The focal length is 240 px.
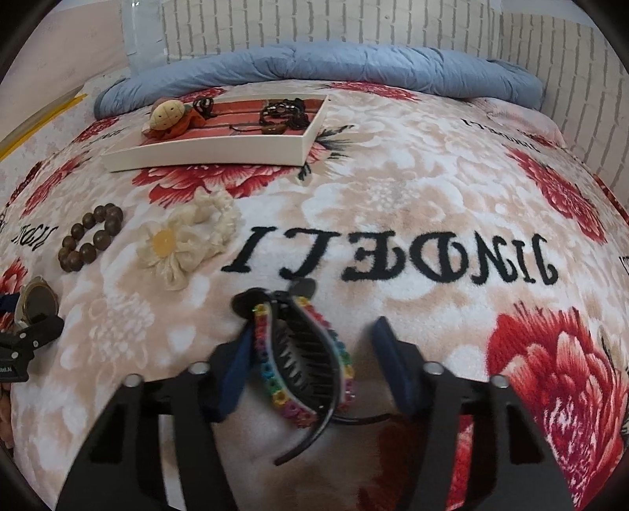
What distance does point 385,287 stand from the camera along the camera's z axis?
14.0 cm

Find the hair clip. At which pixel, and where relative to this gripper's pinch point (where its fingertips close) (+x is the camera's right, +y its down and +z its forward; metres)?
[302,361], offset (-0.006, 0.006, -0.036)

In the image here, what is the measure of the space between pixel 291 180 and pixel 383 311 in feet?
0.51

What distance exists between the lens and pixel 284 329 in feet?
0.34

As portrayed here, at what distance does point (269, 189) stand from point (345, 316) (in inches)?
5.52

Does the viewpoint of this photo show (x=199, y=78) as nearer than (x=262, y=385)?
No

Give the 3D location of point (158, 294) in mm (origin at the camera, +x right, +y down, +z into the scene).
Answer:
(-101, 24, 132)

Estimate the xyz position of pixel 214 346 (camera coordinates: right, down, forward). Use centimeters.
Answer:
(-5.2, 4.5, 11.1)

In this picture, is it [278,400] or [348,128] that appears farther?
[348,128]

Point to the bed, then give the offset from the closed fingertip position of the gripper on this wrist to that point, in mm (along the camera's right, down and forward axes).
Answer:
(412, 188), offset (91, -102, 81)

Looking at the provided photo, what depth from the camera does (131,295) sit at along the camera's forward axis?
13.0 centimetres

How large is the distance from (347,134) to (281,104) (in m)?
0.15

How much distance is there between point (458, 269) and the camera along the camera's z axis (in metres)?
0.15

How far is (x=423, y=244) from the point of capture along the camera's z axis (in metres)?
0.16

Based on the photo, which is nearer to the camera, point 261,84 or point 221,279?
point 221,279

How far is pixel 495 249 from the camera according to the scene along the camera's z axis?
15.7 centimetres

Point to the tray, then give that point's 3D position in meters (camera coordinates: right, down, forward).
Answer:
(219,153), at (-0.105, -0.115, 0.234)

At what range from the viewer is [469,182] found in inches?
8.80

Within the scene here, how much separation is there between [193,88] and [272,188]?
829mm

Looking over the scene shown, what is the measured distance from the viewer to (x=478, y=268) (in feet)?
0.48
